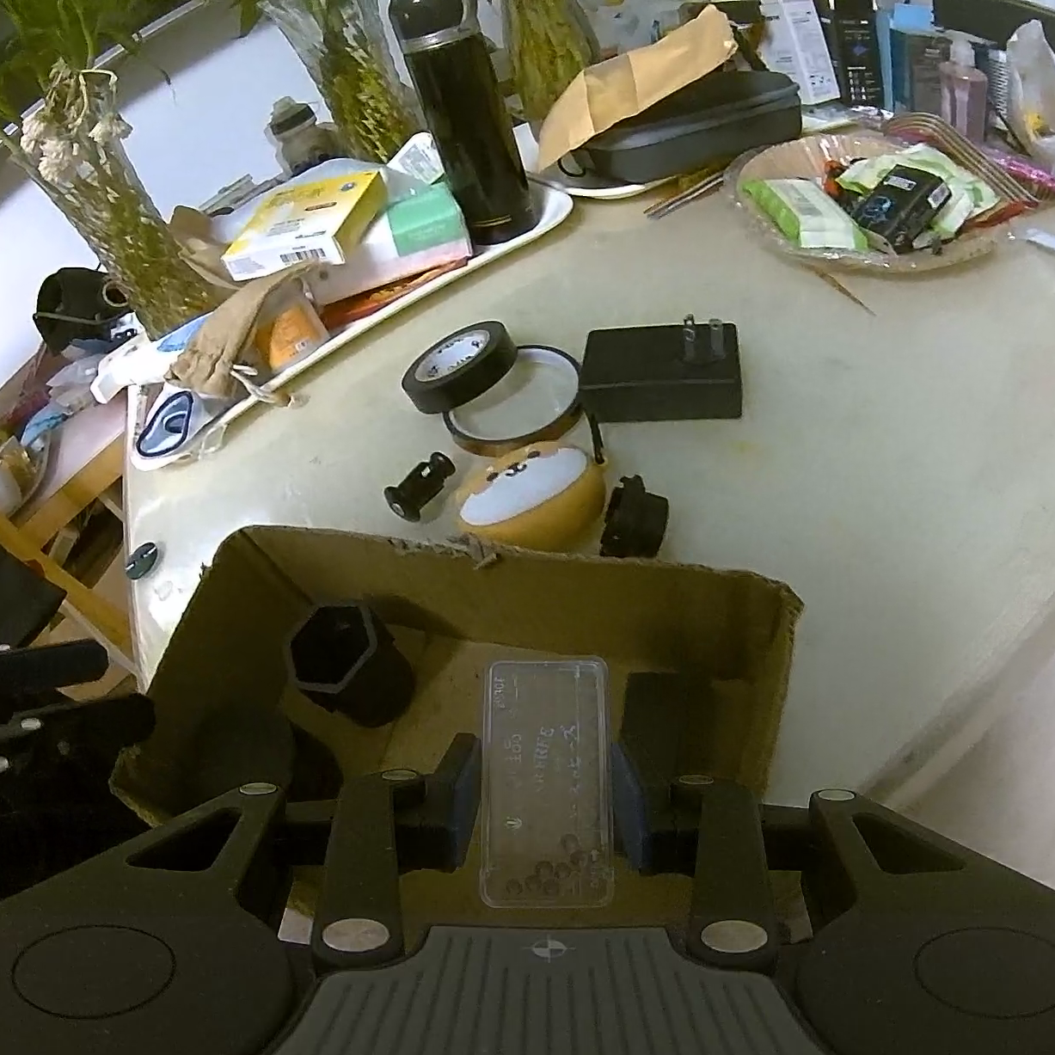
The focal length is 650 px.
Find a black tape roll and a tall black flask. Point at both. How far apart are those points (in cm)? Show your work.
Black tape roll: at (467, 363), depth ≈ 35.6 cm
Tall black flask: at (462, 149), depth ≈ 41.9 cm
Offset across the image ≈ 22.1 cm
Depth offset = 41.9 − 35.6 = 6.3 cm
Distance = √(offset across the image² + depth offset²) = √(22.1² + 6.3²) = 23.0 cm
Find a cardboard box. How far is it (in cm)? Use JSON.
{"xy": [319, 219], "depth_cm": 40.9}
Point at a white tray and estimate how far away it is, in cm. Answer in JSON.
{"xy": [557, 203], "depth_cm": 48.8}
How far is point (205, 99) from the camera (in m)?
0.676
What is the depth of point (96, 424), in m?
0.719
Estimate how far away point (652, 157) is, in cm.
43.9
